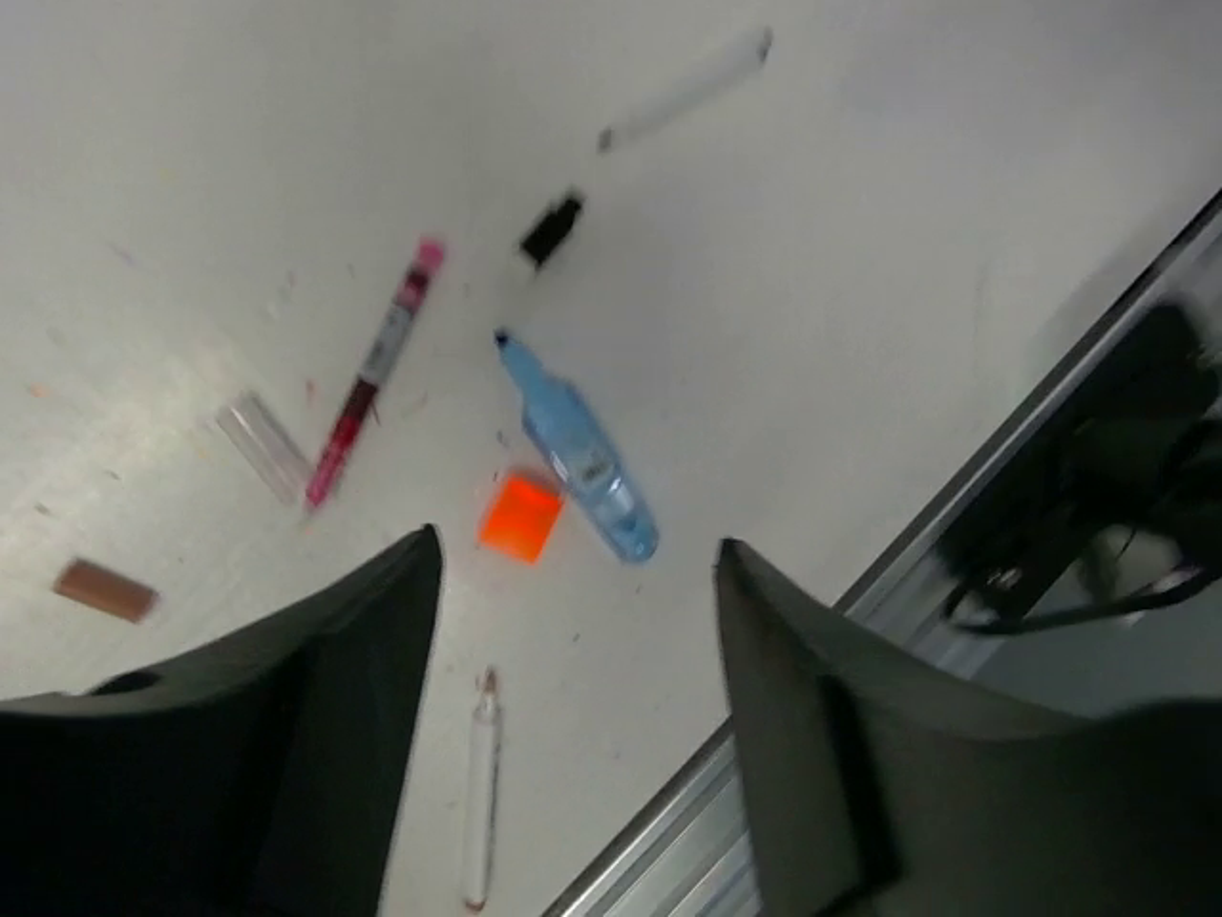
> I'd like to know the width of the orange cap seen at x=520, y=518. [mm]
27mm.
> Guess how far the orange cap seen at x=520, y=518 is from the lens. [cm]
31.4cm.
